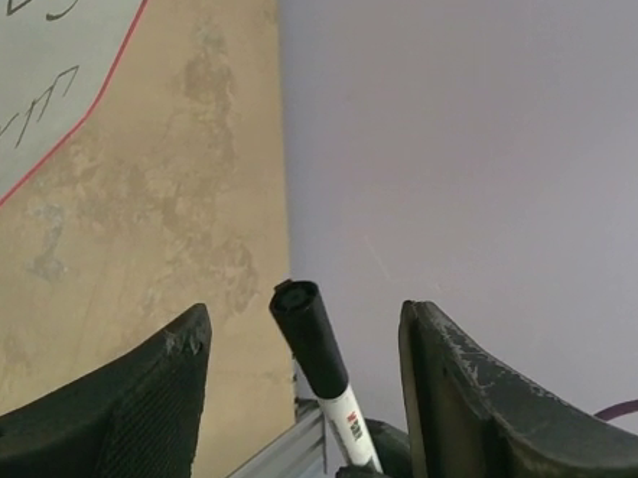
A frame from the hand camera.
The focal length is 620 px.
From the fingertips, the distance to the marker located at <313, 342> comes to 0.007 m.
